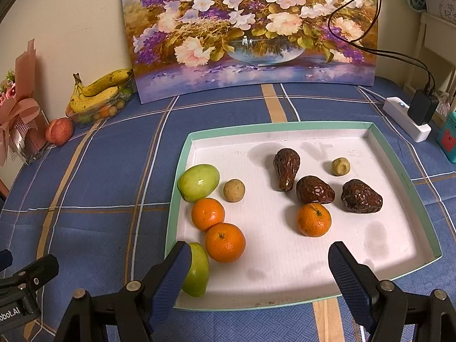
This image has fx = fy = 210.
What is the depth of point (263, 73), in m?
0.41
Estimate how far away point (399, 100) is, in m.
0.35
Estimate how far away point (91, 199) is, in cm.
25.0
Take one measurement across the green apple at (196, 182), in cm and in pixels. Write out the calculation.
Actual size ≈ 5.0 cm
Edges: (180, 191), (218, 172)
Apparent size = √((218 - 180)² + (191 - 172)²) = 42 px
